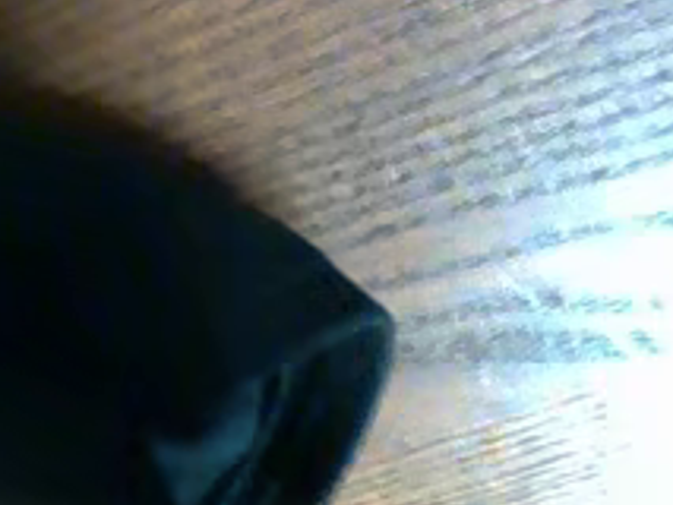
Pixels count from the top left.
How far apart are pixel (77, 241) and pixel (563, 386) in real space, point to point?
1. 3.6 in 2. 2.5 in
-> 2
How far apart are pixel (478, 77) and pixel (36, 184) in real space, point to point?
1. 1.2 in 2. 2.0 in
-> 2
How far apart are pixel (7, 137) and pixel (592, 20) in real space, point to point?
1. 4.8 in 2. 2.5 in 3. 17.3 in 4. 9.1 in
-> 2
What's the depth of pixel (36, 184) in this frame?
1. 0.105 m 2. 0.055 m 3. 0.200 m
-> 1
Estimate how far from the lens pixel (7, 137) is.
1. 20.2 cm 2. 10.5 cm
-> 2
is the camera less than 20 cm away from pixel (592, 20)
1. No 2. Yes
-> 2
